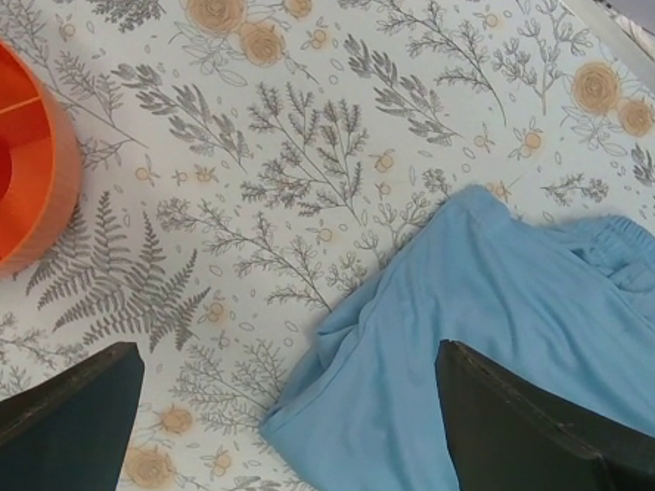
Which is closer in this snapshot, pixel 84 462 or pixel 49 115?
pixel 84 462

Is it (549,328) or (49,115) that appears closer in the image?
(49,115)

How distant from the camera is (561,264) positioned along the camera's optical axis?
402mm

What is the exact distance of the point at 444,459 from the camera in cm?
41.1

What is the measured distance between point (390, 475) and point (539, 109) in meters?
0.293

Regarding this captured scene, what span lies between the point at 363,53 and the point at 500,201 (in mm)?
143

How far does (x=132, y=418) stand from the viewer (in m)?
0.140

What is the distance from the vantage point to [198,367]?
400 mm

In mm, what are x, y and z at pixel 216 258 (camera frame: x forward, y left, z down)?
(404, 79, 10)

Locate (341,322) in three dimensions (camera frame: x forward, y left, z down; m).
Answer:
(0.398, -0.009, 0.053)

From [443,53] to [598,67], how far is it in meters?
0.124

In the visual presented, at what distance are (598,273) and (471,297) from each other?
85 millimetres

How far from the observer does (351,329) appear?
38.8 centimetres

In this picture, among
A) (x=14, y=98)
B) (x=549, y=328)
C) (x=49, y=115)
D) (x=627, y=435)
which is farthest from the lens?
(x=549, y=328)

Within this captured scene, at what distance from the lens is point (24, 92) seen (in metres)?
0.360

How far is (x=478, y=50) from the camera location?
0.443 metres

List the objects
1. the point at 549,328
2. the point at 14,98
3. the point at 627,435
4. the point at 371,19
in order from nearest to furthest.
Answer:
the point at 627,435, the point at 14,98, the point at 549,328, the point at 371,19

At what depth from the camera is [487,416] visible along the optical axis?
0.113 metres

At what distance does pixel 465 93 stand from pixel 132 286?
279 mm

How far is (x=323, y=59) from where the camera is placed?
421 mm

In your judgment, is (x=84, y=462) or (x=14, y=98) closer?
(x=84, y=462)

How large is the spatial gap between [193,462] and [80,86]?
0.272m

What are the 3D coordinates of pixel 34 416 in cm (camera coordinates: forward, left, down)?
(8.9, 4.7, 2.8)
